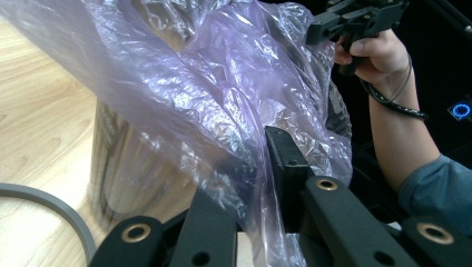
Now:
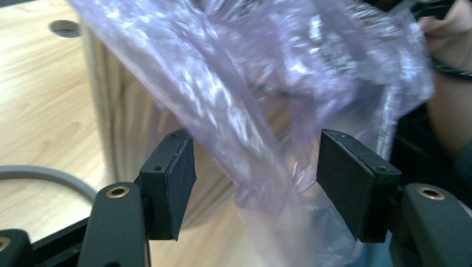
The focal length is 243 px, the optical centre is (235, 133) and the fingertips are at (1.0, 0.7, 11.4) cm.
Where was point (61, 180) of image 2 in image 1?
[40, 200]
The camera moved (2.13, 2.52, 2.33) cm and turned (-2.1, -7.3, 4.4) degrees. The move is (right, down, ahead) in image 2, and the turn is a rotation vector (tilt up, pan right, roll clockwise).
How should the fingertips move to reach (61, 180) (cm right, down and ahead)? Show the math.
In image 1: (40, 200)
Lens distortion: small
With the camera's turn undone = (40, 200) rotated by (2.1, 7.3, -4.4) degrees = (93, 198)
Disparity in x = 93 - 61 = 32 px
Pixels from centre = 93 - 235 = -142 px
Depth = (focal length × move right - pixels from centre × move ahead) / disparity = (243 × 2.13 - (-142) × 2.33) / 32 = (517.59 - (-330.86)) / 32 = 848.45 / 32 = 26.5 cm
Right of the camera ≈ -19.3 cm
Down from the camera ≈ 5.2 cm
Offset = (right, down, depth) - fingertips = (-19.3, 5.2, 26.5) - (1.0, 0.7, 11.4) = (-20.3, 4.5, 15.1) cm
Between the fingers? no
